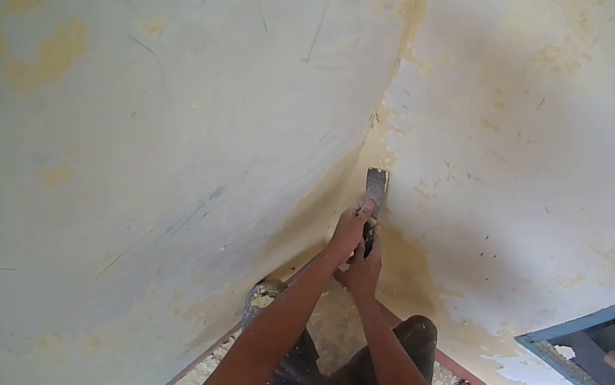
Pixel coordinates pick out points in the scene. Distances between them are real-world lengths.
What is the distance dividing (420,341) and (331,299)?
1.513ft

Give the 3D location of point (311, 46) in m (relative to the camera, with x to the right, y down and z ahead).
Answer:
(0.001, -0.121, 0.238)

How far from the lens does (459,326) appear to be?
67.8 cm

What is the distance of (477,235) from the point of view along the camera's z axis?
0.465 metres

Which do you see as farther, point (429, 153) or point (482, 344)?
point (482, 344)

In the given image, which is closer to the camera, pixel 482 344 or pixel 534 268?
pixel 534 268

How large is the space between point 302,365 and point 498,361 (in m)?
0.563

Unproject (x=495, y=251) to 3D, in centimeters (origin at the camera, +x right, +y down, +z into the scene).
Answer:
(31.5, 10.9, 45.2)

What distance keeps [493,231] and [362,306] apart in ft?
0.817

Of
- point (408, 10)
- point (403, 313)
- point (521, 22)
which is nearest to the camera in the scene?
point (521, 22)

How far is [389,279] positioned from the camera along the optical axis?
783 millimetres

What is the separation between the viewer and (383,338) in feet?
1.474

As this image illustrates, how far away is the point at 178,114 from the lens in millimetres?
185

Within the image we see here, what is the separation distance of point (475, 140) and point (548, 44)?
170 millimetres

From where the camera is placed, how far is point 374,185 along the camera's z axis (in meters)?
0.555

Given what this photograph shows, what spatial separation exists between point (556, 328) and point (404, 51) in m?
0.608

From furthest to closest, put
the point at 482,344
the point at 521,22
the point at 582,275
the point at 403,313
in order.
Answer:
the point at 403,313 → the point at 482,344 → the point at 582,275 → the point at 521,22

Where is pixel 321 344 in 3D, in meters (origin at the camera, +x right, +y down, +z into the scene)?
(0.033, 0.512, 0.952)

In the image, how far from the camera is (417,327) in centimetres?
62.0

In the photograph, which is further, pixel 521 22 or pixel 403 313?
pixel 403 313

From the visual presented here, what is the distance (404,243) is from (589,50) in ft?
1.690

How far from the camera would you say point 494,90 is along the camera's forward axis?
30.2 cm

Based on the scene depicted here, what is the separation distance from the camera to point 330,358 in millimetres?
925
